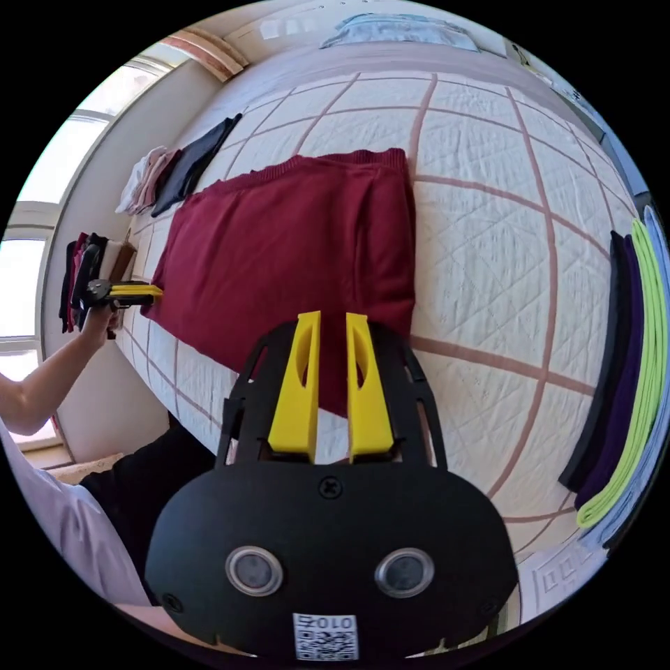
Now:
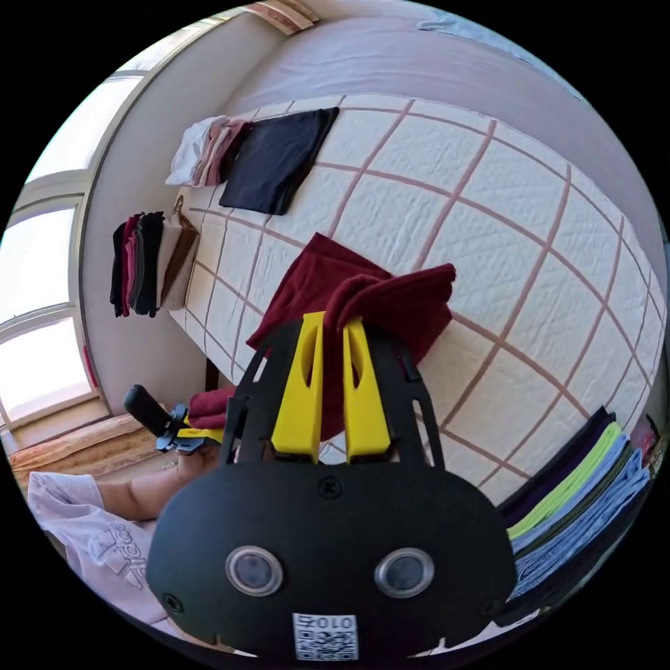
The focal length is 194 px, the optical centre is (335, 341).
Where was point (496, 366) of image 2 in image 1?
[420, 203]
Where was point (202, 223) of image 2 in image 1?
[139, 240]
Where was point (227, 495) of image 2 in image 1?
on the gripper
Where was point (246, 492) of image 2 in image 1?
on the gripper
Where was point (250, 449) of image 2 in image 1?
on the gripper
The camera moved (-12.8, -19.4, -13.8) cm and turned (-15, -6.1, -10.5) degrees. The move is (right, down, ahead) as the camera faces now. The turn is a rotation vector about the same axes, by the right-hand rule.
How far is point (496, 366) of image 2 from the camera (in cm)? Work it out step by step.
Same point in image 1: (420, 203)
Lens distortion: too large to triangulate
Estimated depth ≈ 24.5 cm
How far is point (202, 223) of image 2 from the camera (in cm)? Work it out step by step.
Same point in image 1: (139, 240)
Lens distortion: too large to triangulate
Estimated depth ≈ 52.1 cm
